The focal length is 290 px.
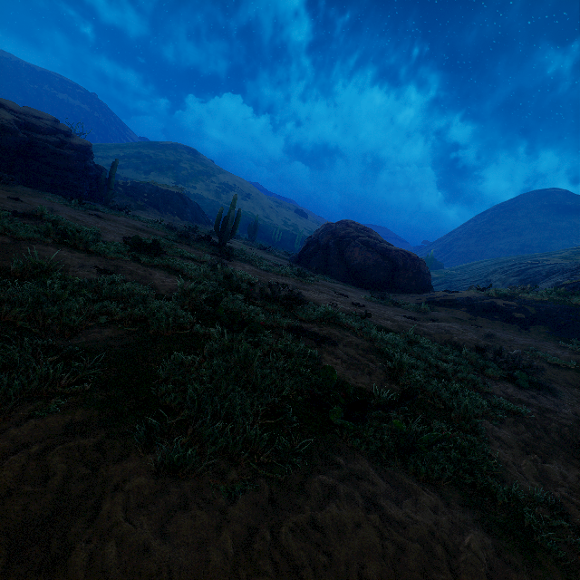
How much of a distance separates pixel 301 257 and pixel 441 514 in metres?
22.5

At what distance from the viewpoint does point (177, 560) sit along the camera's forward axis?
4.41 ft

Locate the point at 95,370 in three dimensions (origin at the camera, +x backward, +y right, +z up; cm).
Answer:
(-236, -158, -65)

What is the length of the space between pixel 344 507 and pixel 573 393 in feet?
27.7

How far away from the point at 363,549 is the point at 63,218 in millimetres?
11595

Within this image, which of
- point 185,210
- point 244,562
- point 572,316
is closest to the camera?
point 244,562

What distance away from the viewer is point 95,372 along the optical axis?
2332mm

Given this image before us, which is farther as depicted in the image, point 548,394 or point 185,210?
point 185,210

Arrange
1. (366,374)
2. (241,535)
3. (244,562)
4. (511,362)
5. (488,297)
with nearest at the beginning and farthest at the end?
1. (244,562)
2. (241,535)
3. (366,374)
4. (511,362)
5. (488,297)

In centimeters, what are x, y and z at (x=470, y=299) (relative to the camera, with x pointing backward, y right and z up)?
(-1529, 953, -50)

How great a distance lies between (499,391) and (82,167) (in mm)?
25887

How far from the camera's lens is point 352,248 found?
20.4 meters

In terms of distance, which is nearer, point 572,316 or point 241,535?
point 241,535

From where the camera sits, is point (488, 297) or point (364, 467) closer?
point (364, 467)

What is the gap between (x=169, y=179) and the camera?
207 feet

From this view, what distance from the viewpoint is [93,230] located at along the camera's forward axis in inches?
349

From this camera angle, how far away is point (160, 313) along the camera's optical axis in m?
3.94

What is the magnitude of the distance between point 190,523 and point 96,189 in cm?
2925

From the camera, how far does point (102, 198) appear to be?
2631 centimetres

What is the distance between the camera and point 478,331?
1156 centimetres

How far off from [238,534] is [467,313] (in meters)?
15.3

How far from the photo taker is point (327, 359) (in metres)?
4.56

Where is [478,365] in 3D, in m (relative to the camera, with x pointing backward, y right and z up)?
(-7.06, 4.60, -1.84)
